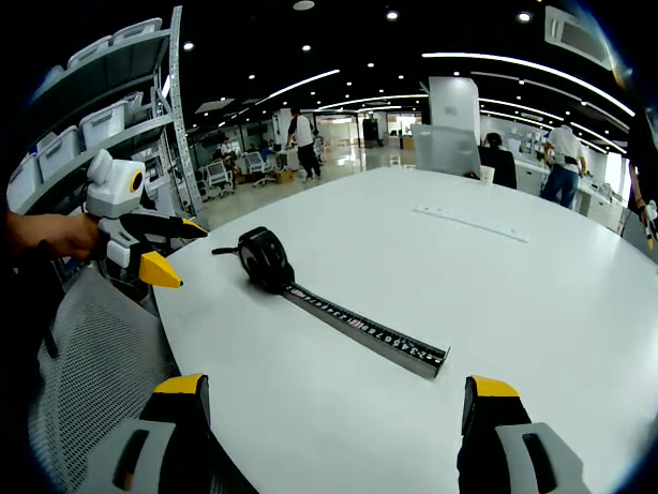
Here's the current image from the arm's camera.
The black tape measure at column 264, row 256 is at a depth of 0.30 m.
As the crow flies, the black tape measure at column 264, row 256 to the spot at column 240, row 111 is 5.97 m.
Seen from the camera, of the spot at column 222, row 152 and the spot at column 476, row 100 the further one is the spot at column 222, row 152.
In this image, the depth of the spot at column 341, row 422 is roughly 0.15 m.
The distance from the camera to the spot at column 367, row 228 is 0.47 m.
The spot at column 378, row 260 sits 0.36 m from the camera.
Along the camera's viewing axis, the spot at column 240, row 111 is 4.68 m out.
